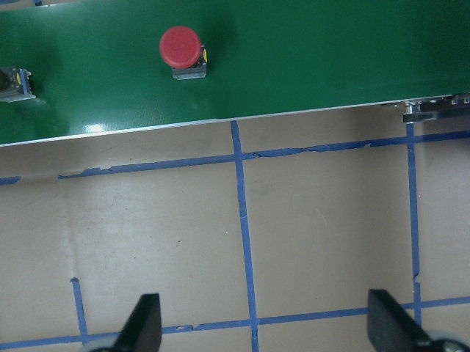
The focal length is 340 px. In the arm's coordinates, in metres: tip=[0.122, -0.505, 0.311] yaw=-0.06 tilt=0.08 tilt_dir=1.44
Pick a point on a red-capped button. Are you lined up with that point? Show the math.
Red-capped button: at (181, 46)
Where the gripper would land: (244, 210)
Error right in the picture ~ -0.060 m
Error up in the picture ~ 0.176 m
Picture right, in the arm's axes = (cos(yaw), sin(yaw)) = (cos(-0.06), sin(-0.06)) = (0.998, -0.060)
Picture up, in the arm's axes = (-sin(yaw), cos(yaw)) = (0.060, 0.998)
Move = error right * picture right + error up * picture up = -0.060 * (0.998, -0.060) + 0.176 * (0.060, 0.998) = (-0.049, 0.179) m
New position = tip + move = (0.122, -0.505) + (-0.049, 0.179) = (0.073, -0.326) m
Length of the move = sqrt((-0.049)**2 + 0.179**2) = 0.186 m
Lined up (within 0.02 m)? 0.186 >= 0.02, so no
